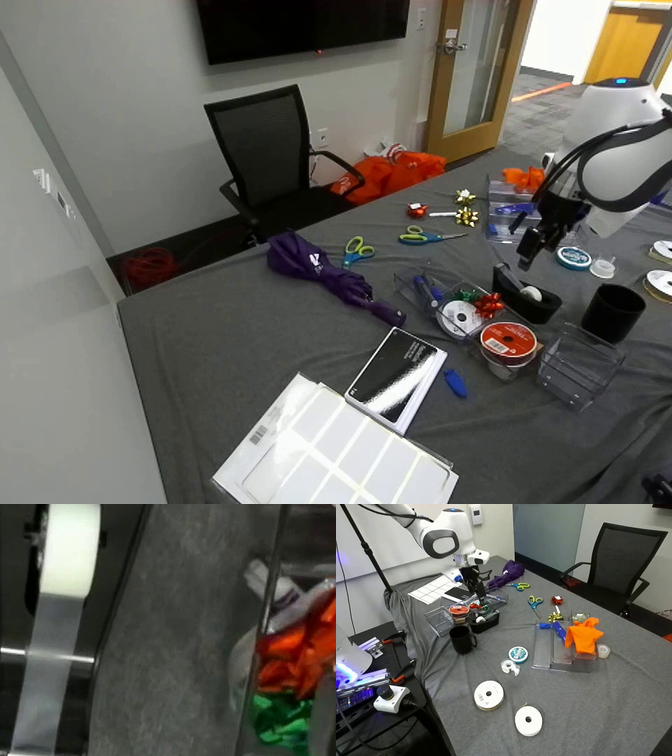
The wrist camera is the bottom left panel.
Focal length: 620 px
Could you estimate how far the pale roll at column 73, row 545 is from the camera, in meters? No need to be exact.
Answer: 0.23 m
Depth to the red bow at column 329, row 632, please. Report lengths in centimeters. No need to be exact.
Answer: 26 cm
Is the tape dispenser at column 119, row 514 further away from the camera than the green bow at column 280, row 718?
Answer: No
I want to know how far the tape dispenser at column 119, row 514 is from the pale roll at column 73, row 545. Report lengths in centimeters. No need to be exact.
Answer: 2 cm
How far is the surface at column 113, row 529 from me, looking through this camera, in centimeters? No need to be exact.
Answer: 24 cm
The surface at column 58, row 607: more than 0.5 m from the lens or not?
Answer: No
